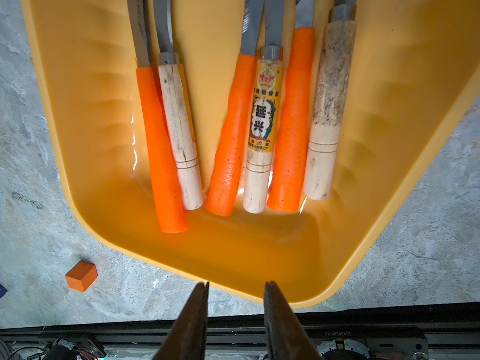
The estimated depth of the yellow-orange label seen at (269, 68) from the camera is 15 centimetres.
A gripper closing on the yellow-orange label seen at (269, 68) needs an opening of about 2 centimetres.
